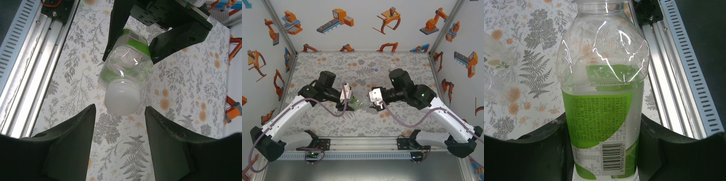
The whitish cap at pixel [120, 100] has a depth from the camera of 0.148 metres.
